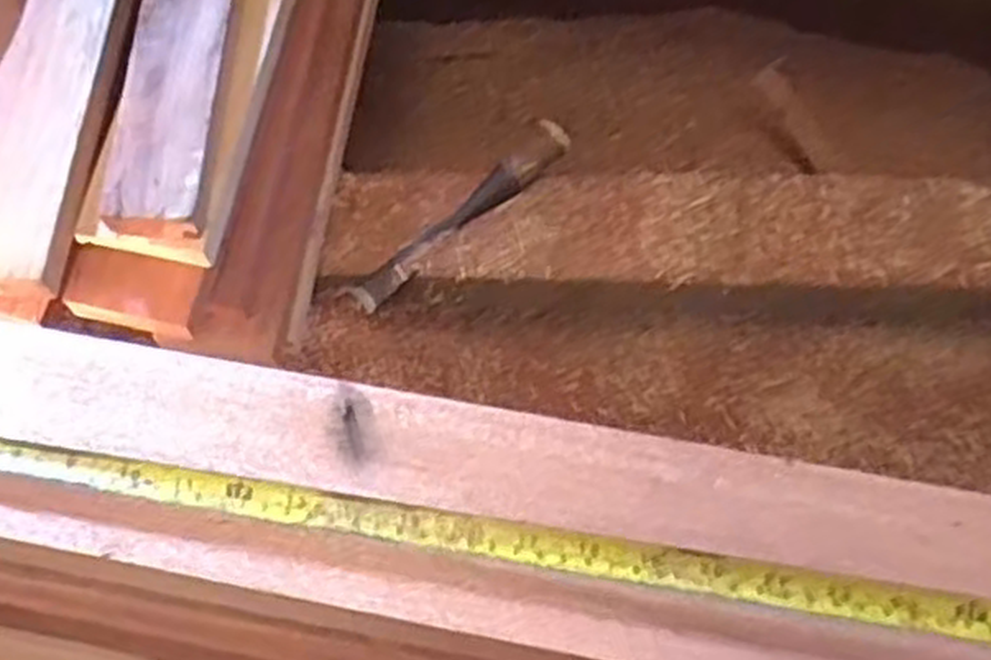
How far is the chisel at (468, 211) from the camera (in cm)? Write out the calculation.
Edges: (356, 310), (563, 128)
True size ≈ 25.8 cm
Apparent size = √((563 - 356)² + (310 - 128)²) = 276 px
Focal length ≈ 1000 px
Distance from the camera = focal length × true size / apparent size = 1000 × 25.8 / 276 = 93.5 cm
